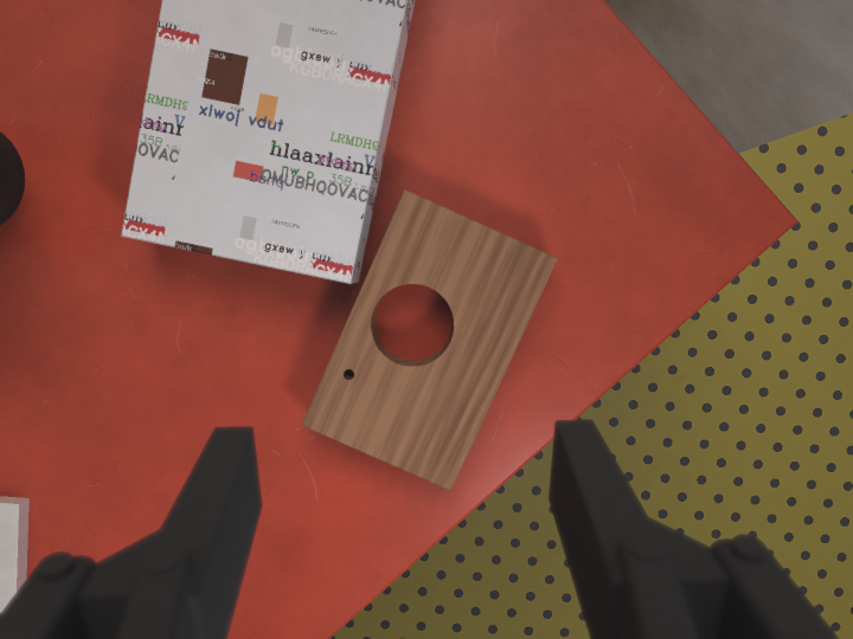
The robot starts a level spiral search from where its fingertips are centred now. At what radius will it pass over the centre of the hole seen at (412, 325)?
Around 0.3 inches
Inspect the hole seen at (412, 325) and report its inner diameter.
Around 1.8 inches
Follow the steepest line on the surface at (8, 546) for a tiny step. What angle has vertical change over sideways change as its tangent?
Around 0 deg
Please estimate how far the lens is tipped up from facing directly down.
Around 4 deg
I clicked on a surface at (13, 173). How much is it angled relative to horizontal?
Around 83 deg
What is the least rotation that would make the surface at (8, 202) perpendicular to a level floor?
Around 7 deg
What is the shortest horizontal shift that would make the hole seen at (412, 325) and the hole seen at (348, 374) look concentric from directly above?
Around 1.7 inches
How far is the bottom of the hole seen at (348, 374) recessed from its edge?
Around 0.4 inches
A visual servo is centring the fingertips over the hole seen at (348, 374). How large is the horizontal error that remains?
Around 1.7 inches
